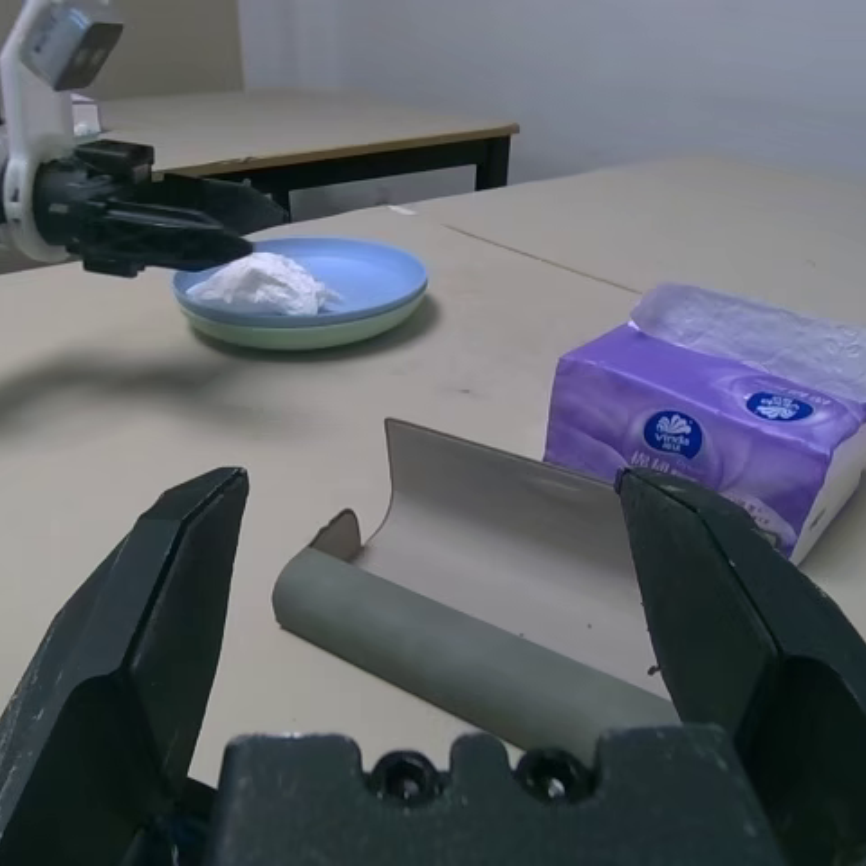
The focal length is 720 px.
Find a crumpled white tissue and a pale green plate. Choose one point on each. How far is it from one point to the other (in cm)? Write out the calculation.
Crumpled white tissue: pixel (264, 278), depth ≈ 50.1 cm
Pale green plate: pixel (334, 329), depth ≈ 47.0 cm
Gap in the image plane ≈ 6.5 cm
Depth gap = 50.1 - 47.0 = 3.1 cm
Distance = √(gap in the image plane² + depth gap²) = √(6.5² + 3.1²) = 7.2 cm
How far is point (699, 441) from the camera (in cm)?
29.6
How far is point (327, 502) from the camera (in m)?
0.342
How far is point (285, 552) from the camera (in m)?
0.310
